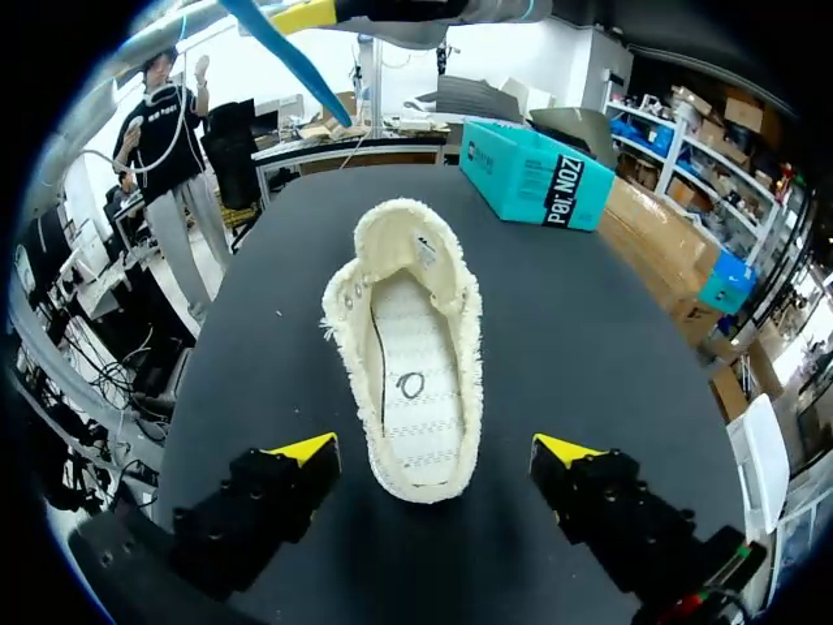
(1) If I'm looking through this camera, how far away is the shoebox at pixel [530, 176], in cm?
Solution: 37.8 cm
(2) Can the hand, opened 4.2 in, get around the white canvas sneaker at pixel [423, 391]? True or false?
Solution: true
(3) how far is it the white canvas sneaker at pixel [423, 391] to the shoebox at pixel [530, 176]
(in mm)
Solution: 383 mm
